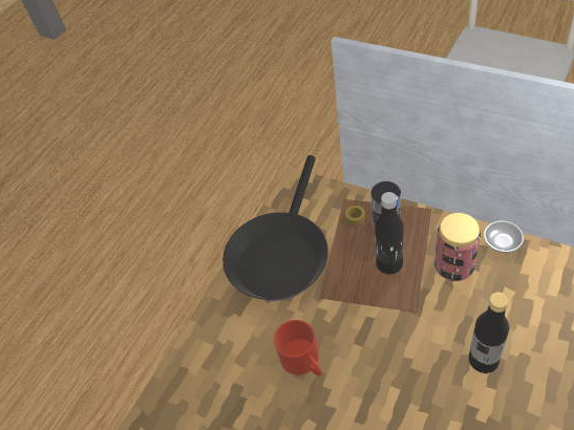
depth of the spot at pixel (351, 221) - 1.5 meters.
depth of the spot at pixel (321, 155) - 2.7 meters.
depth of the jar at (456, 246) - 1.3 meters.
depth of the spot at pixel (299, 289) - 1.4 meters.
depth of the bottle at (489, 336) - 1.1 meters.
depth of the spot at pixel (467, 239) - 1.2 meters.
the spot at pixel (452, 278) depth value - 1.3 meters.
the bottle at (489, 336) / the jar at (456, 246) distance - 0.2 meters.
